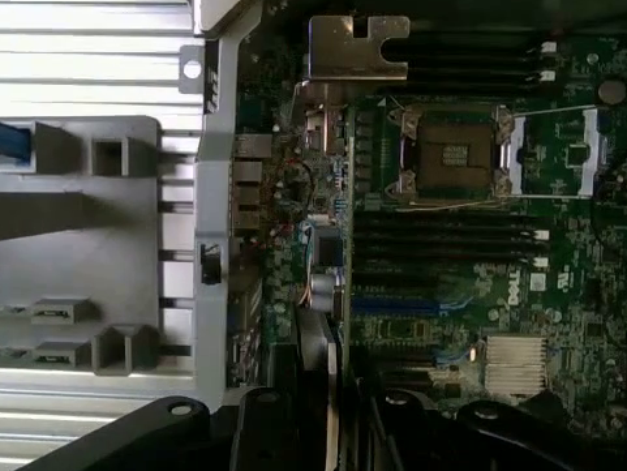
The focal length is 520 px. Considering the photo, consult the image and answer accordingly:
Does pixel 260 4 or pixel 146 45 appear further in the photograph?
pixel 146 45

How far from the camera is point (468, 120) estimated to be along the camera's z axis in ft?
1.283

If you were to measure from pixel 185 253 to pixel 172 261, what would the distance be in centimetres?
1.3

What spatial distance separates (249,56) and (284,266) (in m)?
0.162

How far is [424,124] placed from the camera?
39.0 cm

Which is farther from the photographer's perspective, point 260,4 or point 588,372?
point 588,372

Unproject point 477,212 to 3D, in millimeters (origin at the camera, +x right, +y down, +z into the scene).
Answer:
(123, -18, 395)

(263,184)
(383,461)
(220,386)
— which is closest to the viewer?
(383,461)

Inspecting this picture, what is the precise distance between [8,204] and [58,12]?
0.194 meters

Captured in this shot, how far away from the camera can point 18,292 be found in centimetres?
41.2

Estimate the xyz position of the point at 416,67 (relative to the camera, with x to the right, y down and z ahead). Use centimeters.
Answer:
(7.7, -12.6, 38.7)

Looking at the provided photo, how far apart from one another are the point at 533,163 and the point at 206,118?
26.0 cm

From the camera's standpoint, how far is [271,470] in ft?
0.274

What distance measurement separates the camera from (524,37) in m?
0.384

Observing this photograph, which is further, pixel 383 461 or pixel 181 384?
pixel 181 384

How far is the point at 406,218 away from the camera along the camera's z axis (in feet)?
1.296

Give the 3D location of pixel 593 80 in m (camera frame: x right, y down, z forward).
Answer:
(0.208, -0.116, 0.390)

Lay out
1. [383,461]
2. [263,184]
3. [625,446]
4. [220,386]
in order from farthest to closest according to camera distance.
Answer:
[625,446] > [263,184] > [220,386] > [383,461]

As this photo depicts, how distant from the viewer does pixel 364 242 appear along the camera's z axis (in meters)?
0.395

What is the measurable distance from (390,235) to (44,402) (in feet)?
1.059

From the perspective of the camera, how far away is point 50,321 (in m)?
0.390

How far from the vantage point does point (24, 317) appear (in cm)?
40.7

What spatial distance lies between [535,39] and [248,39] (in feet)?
0.752
